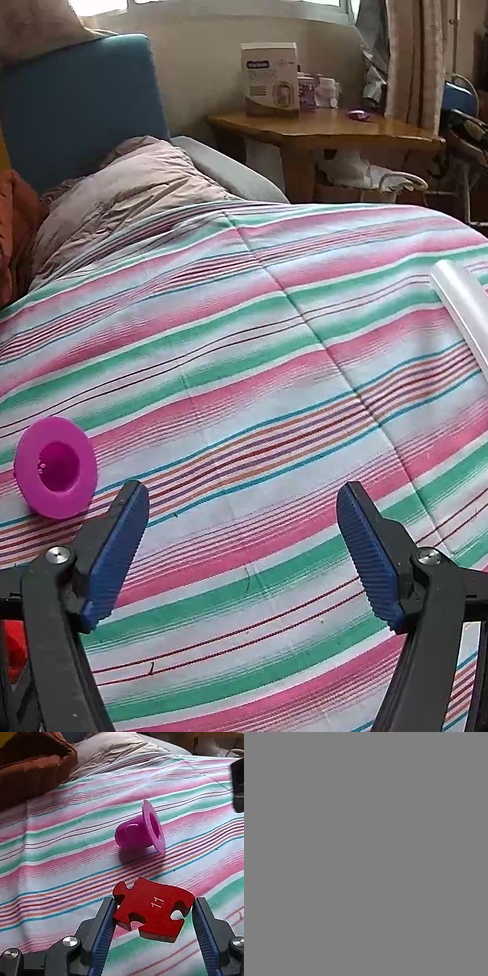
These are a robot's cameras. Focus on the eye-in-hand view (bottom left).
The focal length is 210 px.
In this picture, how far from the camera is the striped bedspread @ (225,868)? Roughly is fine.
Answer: roughly 18 cm
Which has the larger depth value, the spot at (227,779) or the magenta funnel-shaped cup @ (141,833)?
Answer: the spot at (227,779)
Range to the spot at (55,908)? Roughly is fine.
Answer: roughly 17 cm
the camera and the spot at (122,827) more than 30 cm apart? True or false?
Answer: false
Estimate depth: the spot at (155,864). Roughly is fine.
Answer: roughly 20 cm
